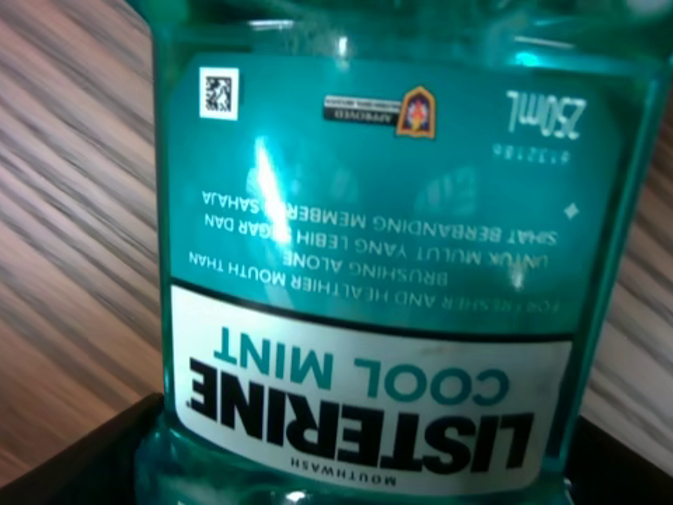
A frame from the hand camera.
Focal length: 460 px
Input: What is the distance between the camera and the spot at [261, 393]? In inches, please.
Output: 2.5 in
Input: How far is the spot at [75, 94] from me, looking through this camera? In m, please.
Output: 0.097 m
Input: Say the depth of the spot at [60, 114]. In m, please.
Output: 0.099 m
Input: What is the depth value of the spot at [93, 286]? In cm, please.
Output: 10.9 cm
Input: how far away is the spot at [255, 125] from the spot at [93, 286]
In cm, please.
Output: 7.4 cm
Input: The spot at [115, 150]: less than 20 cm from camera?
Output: yep
